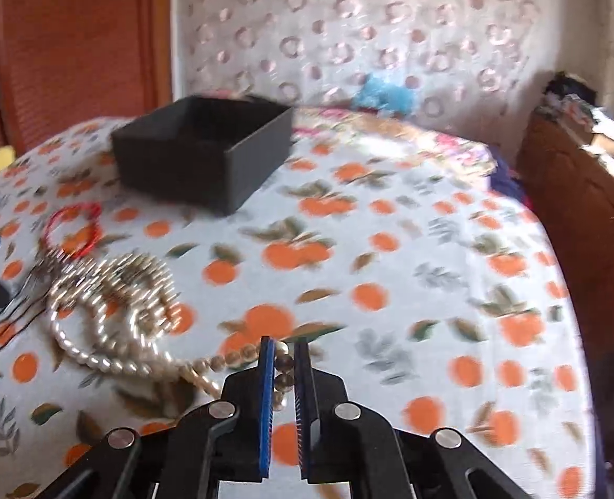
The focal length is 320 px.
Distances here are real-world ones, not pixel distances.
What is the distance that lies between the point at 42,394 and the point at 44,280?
3.63 inches

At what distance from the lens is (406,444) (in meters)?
0.064

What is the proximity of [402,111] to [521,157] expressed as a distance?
87.4cm

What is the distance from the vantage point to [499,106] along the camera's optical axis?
64.63 inches

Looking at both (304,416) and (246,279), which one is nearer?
(304,416)

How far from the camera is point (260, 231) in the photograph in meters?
0.232

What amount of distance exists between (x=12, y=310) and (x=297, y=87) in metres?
2.133

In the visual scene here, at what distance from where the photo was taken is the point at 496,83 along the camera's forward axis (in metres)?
1.562

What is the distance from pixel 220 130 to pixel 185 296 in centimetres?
21.5

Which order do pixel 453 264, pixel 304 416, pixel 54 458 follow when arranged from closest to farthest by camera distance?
pixel 304 416 → pixel 54 458 → pixel 453 264

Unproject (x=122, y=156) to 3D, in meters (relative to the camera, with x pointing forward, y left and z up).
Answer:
(0.237, 0.156, 0.083)

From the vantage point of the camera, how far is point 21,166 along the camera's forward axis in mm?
308

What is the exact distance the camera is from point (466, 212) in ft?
0.937

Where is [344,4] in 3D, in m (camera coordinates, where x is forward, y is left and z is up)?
(1.542, -0.257, 1.492)

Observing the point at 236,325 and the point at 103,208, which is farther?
the point at 103,208

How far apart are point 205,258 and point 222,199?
1.99 inches

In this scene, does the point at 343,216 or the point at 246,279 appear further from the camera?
the point at 343,216

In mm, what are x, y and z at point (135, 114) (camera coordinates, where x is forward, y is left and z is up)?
(1153, 715, 591)

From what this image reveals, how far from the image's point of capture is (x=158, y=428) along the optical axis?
120 millimetres

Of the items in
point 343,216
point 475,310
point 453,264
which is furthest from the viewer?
point 343,216

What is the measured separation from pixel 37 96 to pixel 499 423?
1.197 meters

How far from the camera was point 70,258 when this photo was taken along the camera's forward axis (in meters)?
0.187

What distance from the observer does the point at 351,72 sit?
1.830 metres
